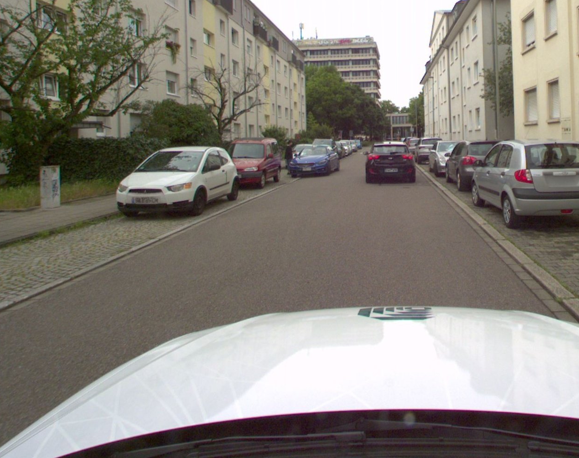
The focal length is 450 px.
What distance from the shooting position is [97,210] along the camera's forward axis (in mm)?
11828

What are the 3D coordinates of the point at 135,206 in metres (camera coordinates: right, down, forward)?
(-3.07, -0.53, 10.42)

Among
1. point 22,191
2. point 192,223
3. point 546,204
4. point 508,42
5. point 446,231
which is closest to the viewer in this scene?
point 546,204

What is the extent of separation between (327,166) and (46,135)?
10346 millimetres

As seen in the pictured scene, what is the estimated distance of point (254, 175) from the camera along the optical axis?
1574 cm

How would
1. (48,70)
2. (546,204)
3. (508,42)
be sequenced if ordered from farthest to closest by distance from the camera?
(508,42) > (48,70) > (546,204)

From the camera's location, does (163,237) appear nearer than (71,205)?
Yes

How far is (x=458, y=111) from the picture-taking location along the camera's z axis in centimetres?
3503

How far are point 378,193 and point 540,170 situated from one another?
250 inches

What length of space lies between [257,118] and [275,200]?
35.2 metres

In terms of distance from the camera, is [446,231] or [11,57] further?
[11,57]

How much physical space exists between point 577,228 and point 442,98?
41698 millimetres

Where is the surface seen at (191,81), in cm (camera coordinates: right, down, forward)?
(-664, -1022, 3239)

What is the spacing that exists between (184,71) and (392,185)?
820 inches

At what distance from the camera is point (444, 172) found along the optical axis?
16.6 m

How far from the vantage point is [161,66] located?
27.7 meters

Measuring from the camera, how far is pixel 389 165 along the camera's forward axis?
14.7 meters

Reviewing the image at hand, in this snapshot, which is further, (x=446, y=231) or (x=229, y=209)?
(x=229, y=209)

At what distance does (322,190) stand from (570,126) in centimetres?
840

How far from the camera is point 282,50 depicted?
57.4 m

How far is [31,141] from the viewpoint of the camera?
15.1m

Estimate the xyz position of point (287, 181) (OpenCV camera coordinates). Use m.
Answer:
(0.04, -1.90, 18.92)

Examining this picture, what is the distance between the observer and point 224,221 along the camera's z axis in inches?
386
